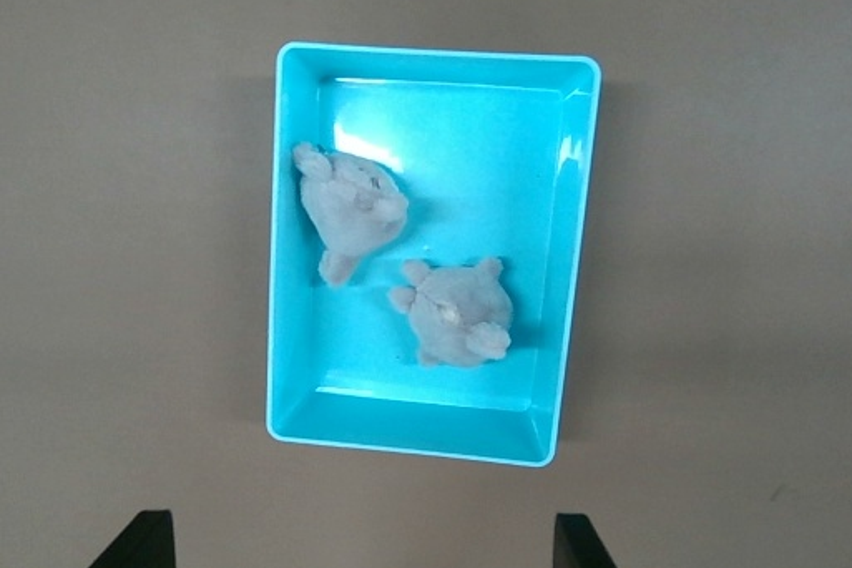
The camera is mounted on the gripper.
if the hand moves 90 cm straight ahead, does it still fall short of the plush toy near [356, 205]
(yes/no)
No
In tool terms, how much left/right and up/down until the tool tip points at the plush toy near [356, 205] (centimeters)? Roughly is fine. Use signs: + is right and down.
(-3, -11)
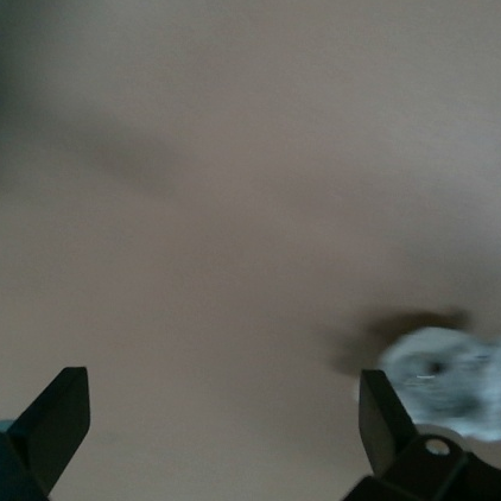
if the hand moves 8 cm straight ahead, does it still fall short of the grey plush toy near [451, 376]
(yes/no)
Yes
